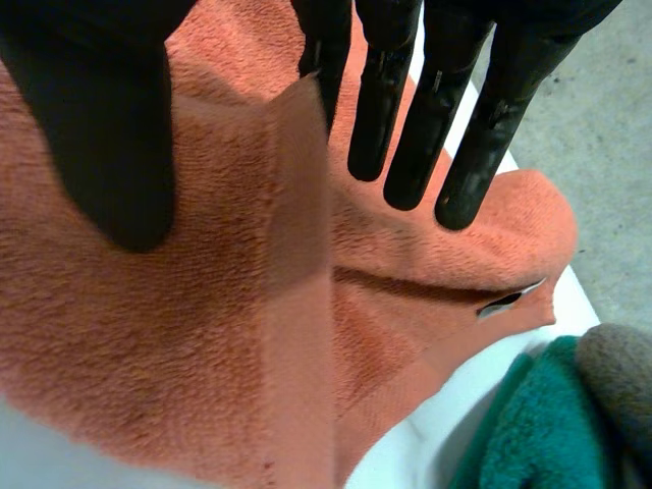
How far from the camera would you say point column 588, row 52 is? I need it in centimeters. A rough figure will do. Reply in plain English. Answer: Point column 588, row 52 sits about 43 centimeters away.
How far do you reckon point column 559, row 467 is from point column 634, row 193? I need it in centimeters. A rough figure will do. Reply in plain English. Answer: Around 40 centimeters, point to point.
Report the depth value at point column 599, row 278. I need it in centimeters. A rough figure will do. Reply in plain English. Answer: Its depth is about 45 centimeters.
